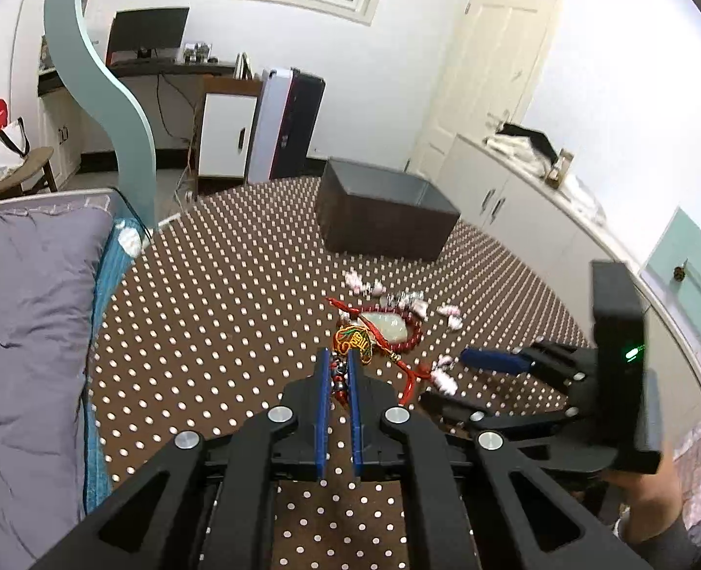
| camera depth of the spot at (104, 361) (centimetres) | 14.1 |
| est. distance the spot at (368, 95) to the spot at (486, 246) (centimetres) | 206.9 |
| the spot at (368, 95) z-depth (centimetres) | 197.8 |
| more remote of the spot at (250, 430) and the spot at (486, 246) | spot at (486, 246) |
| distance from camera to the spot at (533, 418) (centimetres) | 14.0 |
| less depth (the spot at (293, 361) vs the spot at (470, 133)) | spot at (293, 361) |
